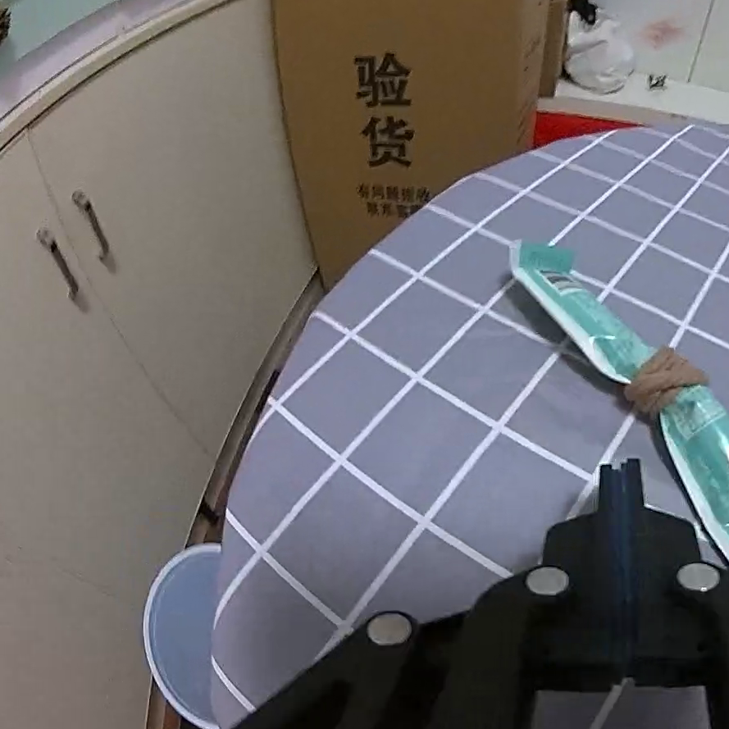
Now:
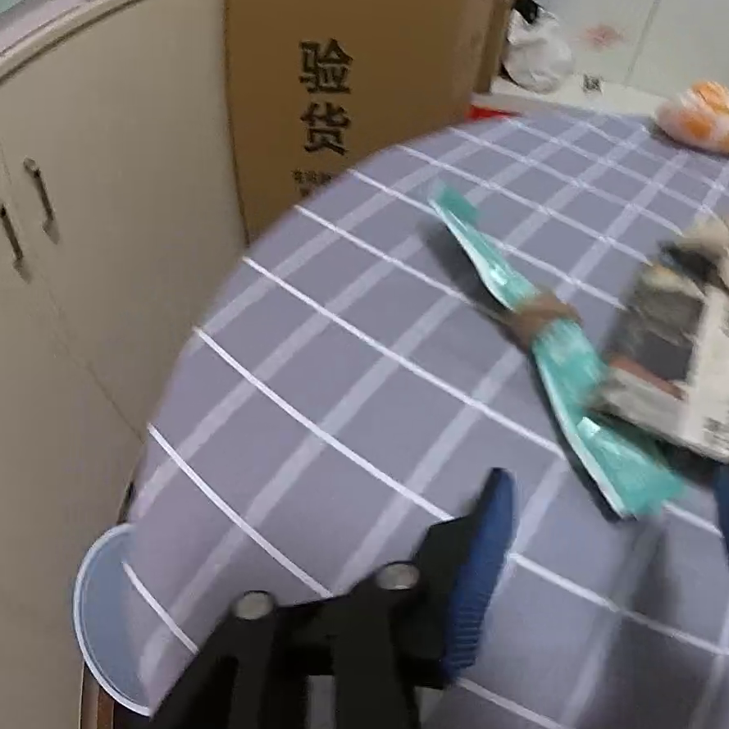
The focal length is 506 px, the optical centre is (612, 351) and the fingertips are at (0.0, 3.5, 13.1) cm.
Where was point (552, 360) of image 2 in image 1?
[681, 435]
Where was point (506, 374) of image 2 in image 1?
[623, 444]
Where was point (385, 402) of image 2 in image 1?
[489, 478]
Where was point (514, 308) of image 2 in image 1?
[631, 381]
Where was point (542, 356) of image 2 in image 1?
[669, 431]
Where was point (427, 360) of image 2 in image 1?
[530, 428]
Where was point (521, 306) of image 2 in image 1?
[638, 377]
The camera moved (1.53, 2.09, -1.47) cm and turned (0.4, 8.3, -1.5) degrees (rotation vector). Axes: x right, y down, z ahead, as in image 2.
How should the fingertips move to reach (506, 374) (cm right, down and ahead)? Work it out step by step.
In image 1: (623, 444)
Lens distortion: small
Without the rotation = (623, 444) rotated by (-0.4, -8.3, 1.5) degrees = (547, 448)
Parallax in y = 448 - 374 = 74 px
Pixels from centre = 448 - 351 = 97 px
Depth = (focal length * move down - pixels from centre * move ahead) / parallax = (506 * 2.09 - 97 * (-1.47)) / 74 = (1057.54 - (-142.59)) / 74 = 1200.13 / 74 = 16.2 cm
Right of the camera = (x - centre x) * depth / focal length = (506 - 612) * 16.2 / 506 = -3.4 cm
Down from the camera = (y - centre y) * depth / focal length = (374 - 351) * 16.2 / 506 = 0.7 cm
From the fingertips = (right, down, depth) - fingertips = (-3.4, 0.7, 16.2) - (0.0, 3.5, 13.1) = (-3.4, -2.8, 3.1) cm
Between the fingers? no
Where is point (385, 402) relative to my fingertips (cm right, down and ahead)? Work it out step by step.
In image 1: (489, 478)
Lens distortion: large, but it has little effect on this depth
Without the rotation = (489, 478) rotated by (-0.4, -8.3, 1.5) degrees = (404, 484)
Parallax in y = 484 - 402 = 82 px
Pixels from centre = 484 - 351 = 133 px
Depth = (focal length * move down - pixels from centre * move ahead) / parallax = (506 * 2.09 - 133 * (-1.47)) / 82 = (1057.54 - (-195.51)) / 82 = 1253.05 / 82 = 15.3 cm
Right of the camera ≈ -7.4 cm
Down from the camera ≈ 1.7 cm
From the fingertips = (right, down, depth) - fingertips = (-7.4, 1.7, 15.3) - (0.0, 3.5, 13.1) = (-7.4, -1.8, 2.2) cm
Between the fingers? no
